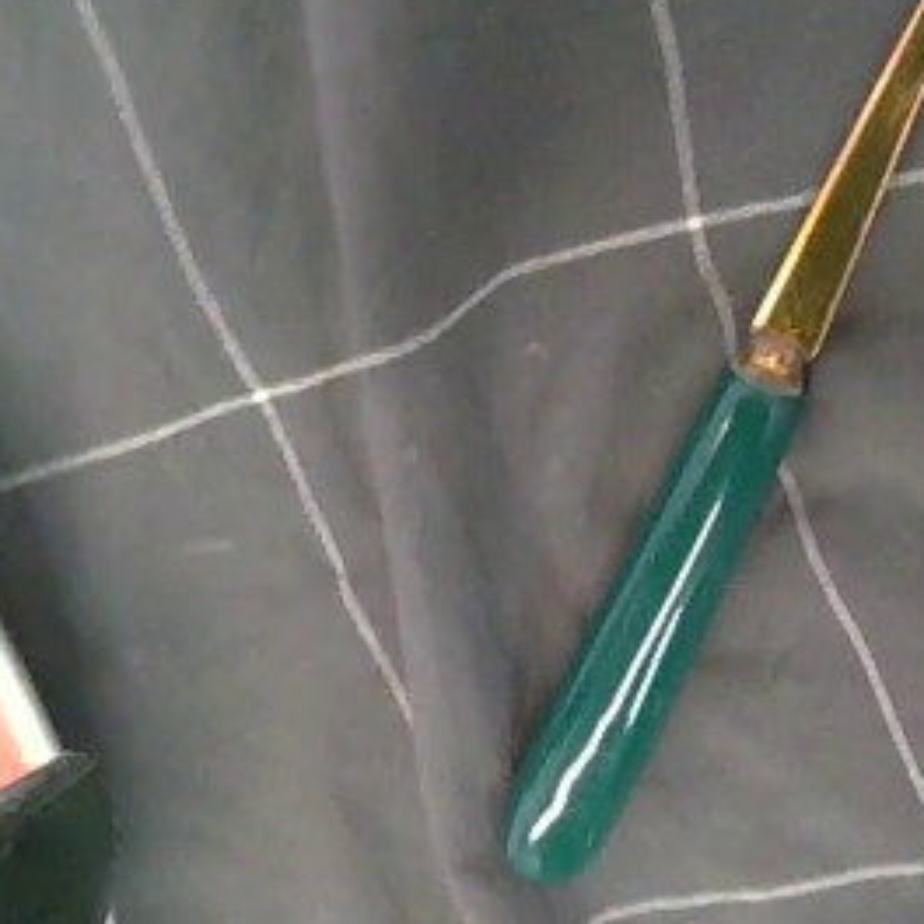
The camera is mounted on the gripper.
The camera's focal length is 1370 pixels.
To pick up the green handle @ (568, 796), how wide is it across? Somewhere near 0.5 inches.
Give me the depth of the green handle @ (568, 796). The depth is 7.7 inches.
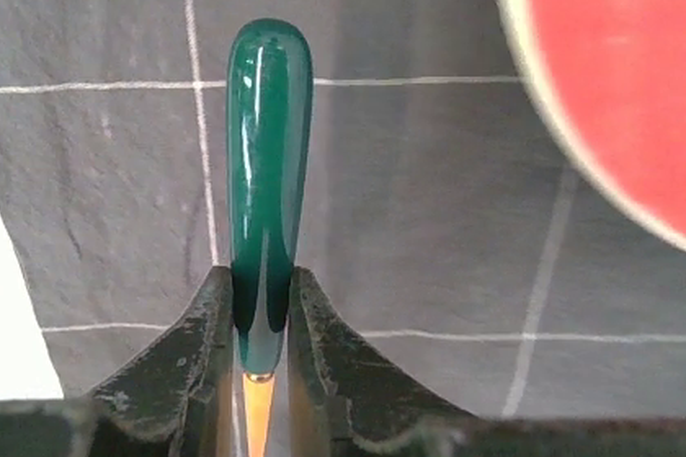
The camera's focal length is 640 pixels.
Give me the depth of the green handle @ (270, 61). The depth is 4.3 inches.
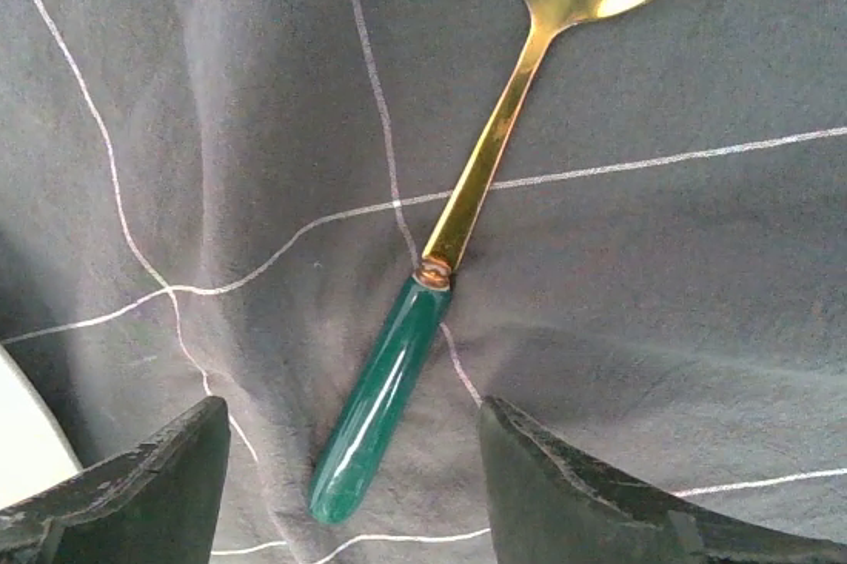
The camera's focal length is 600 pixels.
Give me the depth of the green handle @ (359, 439). The depth is 6.4 inches.
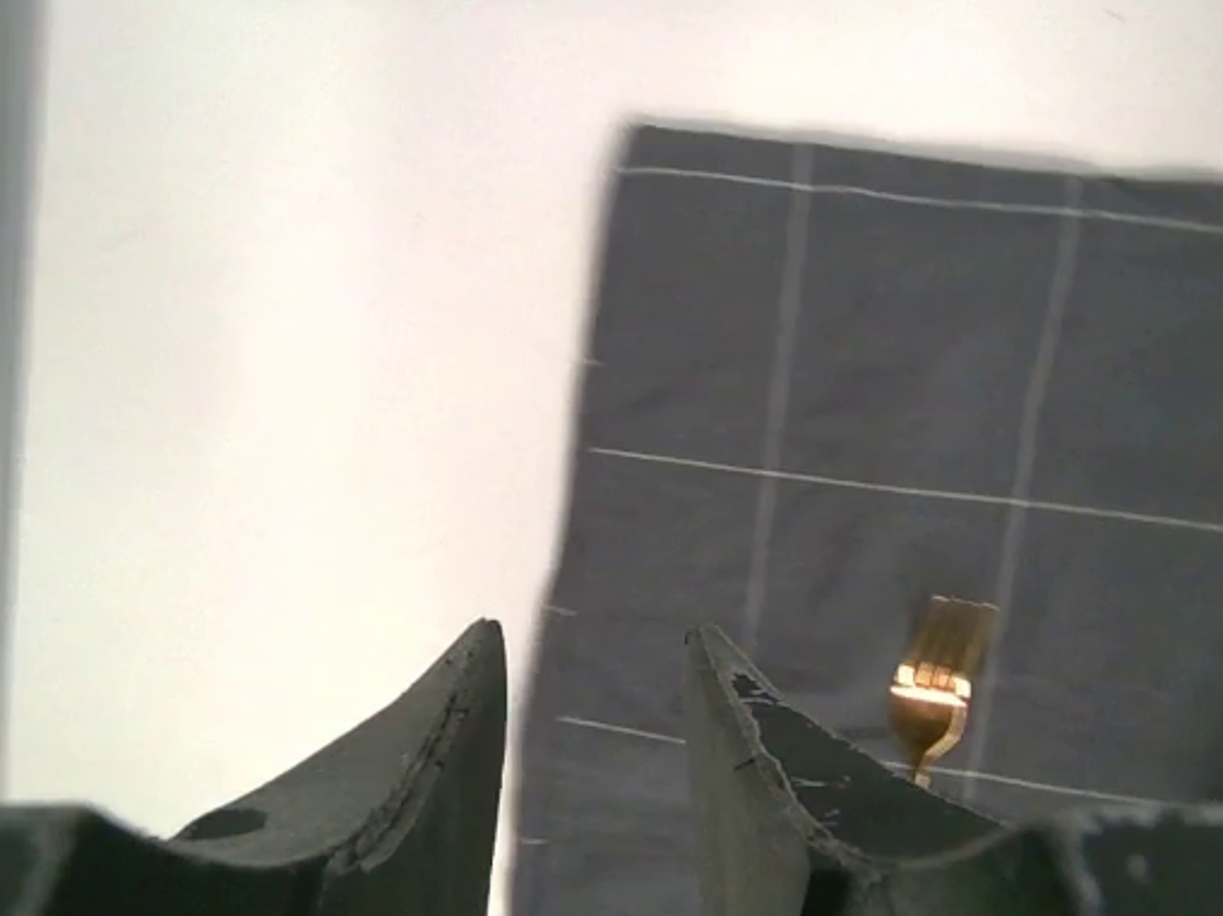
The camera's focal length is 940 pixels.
Give me the depth of the dark grey checked cloth @ (890, 383). The depth is 12.5 inches.
